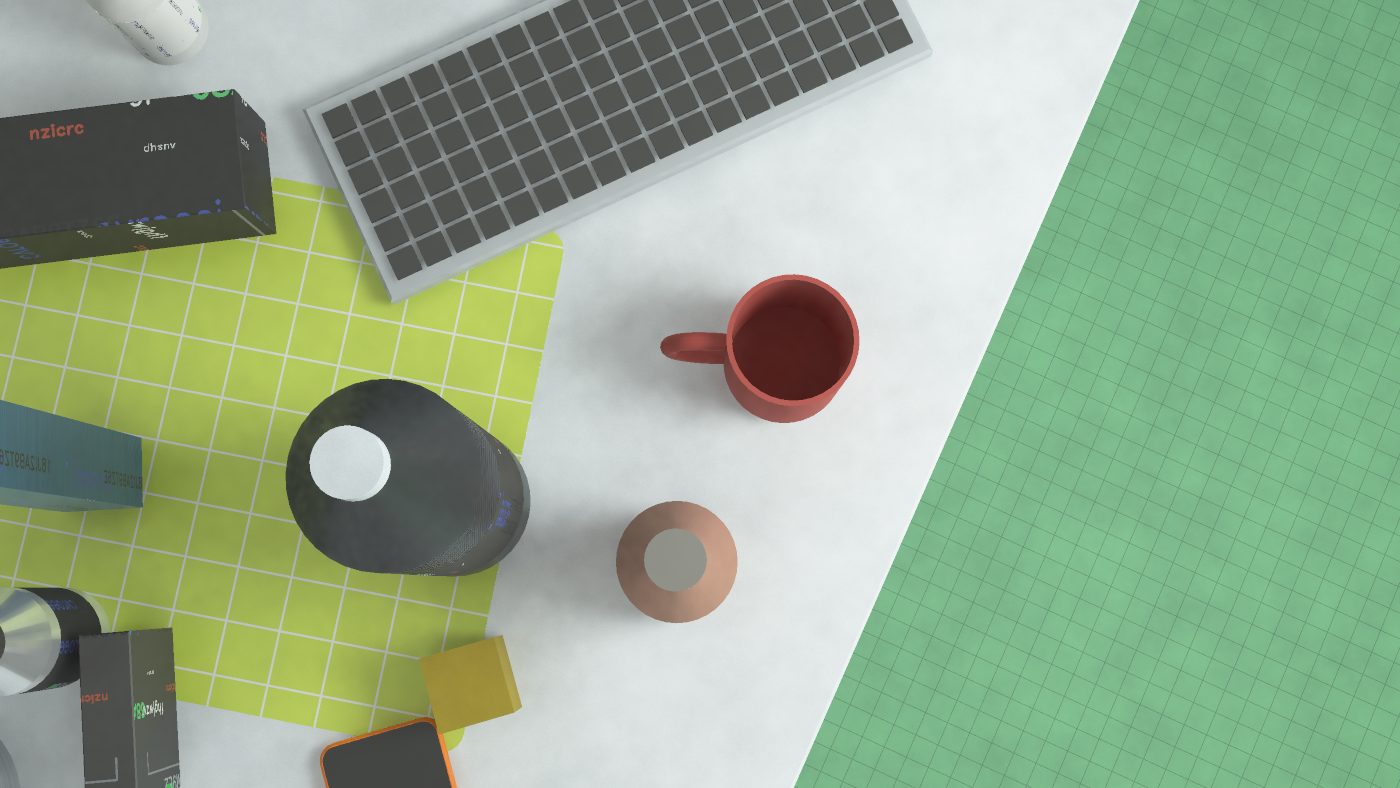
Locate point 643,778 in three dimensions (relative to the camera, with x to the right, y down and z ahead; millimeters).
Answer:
(-33, 223, 965)

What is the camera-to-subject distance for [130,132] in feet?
3.08

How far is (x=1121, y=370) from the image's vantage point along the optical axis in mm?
1686

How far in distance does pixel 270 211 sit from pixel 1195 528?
3.412 feet

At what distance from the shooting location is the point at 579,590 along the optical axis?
0.98m

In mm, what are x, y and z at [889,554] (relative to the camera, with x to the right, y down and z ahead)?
(112, 95, 981)

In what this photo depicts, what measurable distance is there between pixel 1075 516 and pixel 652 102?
841 mm

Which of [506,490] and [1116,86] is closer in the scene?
[506,490]

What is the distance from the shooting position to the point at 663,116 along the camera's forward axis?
993 mm

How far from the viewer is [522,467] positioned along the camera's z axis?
984 millimetres

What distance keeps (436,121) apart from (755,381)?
245mm

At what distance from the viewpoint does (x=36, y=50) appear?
1.01 m

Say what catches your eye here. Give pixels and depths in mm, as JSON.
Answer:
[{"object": "bottle", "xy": [404, 483], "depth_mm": 705}, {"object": "mug", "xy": [780, 347], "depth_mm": 991}]

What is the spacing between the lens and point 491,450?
82.3 cm

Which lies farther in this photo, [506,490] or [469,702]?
[469,702]

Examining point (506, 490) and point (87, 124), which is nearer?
point (506, 490)

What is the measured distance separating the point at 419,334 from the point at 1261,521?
100.7cm

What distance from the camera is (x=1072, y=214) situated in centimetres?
170.4
